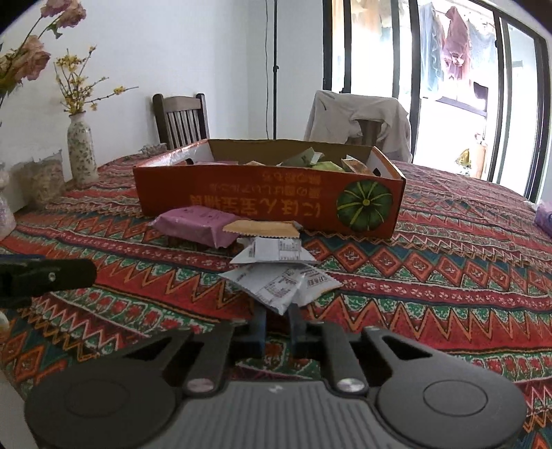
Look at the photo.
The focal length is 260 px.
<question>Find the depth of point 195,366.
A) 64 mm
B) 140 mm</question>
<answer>A</answer>
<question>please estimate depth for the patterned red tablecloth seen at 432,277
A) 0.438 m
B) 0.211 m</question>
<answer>B</answer>
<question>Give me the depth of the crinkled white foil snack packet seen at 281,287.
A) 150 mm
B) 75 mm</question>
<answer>A</answer>
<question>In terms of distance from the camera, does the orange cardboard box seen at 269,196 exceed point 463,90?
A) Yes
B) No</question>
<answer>B</answer>
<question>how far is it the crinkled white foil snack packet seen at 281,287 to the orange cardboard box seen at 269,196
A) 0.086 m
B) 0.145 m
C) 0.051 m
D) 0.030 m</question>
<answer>B</answer>
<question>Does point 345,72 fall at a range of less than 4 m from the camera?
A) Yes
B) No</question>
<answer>A</answer>
